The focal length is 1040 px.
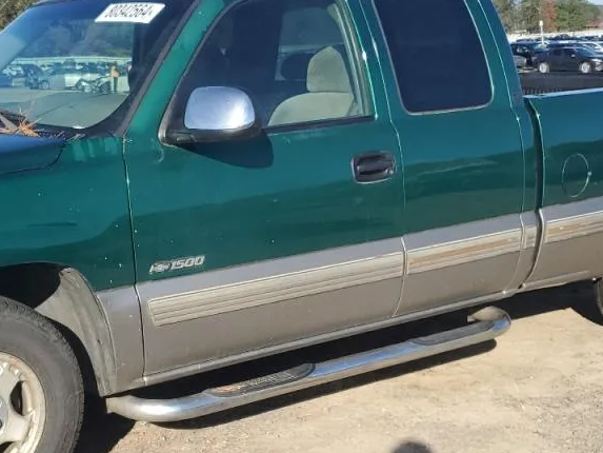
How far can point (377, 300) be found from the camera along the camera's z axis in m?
4.57

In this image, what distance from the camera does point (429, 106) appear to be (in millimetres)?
4720

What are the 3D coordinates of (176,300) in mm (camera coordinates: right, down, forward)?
(-472, 279, 3900)

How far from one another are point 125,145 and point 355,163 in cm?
104

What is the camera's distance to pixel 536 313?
661cm

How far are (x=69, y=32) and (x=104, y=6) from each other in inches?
7.4

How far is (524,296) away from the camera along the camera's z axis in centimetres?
704

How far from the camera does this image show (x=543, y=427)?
4772 millimetres

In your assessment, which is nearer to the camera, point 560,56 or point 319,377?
point 319,377

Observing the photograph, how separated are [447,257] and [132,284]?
62.8 inches

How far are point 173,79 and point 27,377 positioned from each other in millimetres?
1240

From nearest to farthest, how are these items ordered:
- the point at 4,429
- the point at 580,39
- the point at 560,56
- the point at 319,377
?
the point at 4,429 < the point at 319,377 < the point at 560,56 < the point at 580,39

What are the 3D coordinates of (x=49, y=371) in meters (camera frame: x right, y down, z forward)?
(-0.90, 0.52, 3.65)

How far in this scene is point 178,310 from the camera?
3.91 metres

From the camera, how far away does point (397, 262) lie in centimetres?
456

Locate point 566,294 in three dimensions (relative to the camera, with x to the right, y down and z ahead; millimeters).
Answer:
(1733, 450, 7077)

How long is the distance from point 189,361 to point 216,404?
0.72ft

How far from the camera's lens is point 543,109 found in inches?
204

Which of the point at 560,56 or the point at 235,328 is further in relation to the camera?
the point at 560,56

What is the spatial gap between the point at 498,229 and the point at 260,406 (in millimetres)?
1380

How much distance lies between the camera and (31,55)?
4524 mm

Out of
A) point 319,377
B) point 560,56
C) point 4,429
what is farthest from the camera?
point 560,56

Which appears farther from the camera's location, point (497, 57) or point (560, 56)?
point (560, 56)
